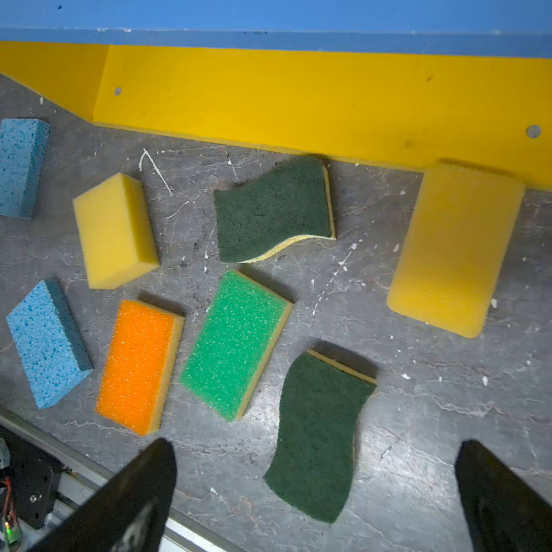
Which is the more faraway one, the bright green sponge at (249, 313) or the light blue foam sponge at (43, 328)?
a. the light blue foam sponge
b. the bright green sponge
a. the light blue foam sponge
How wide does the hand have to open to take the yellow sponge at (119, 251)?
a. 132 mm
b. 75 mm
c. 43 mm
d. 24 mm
b. 75 mm
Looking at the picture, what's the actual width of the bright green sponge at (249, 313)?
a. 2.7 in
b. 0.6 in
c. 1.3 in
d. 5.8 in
a. 2.7 in
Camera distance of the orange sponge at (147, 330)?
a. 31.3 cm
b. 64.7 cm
a. 31.3 cm
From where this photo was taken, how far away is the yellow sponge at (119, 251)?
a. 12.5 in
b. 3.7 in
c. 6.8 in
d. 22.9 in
a. 12.5 in
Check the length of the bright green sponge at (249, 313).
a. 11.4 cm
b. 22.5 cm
a. 11.4 cm
